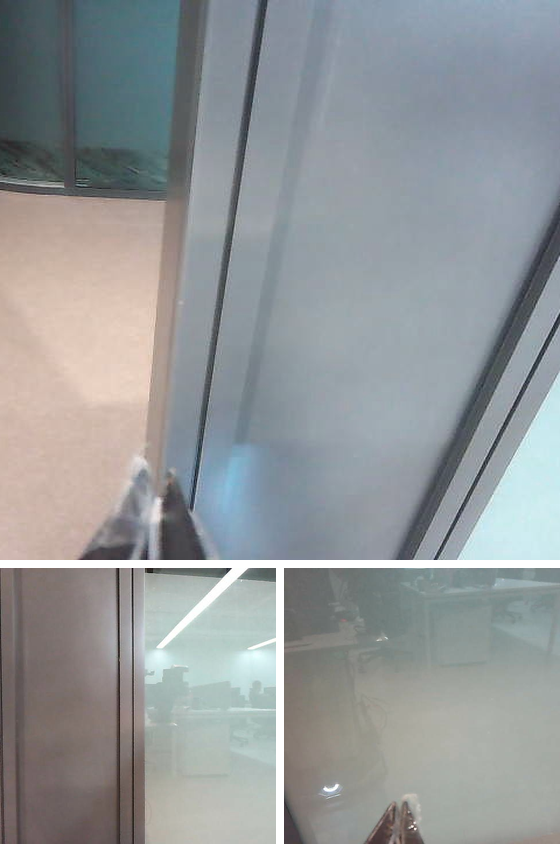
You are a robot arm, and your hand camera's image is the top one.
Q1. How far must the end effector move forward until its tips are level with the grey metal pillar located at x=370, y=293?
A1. Estimated 24.4 centimetres.

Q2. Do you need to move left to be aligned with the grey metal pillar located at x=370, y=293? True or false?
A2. False

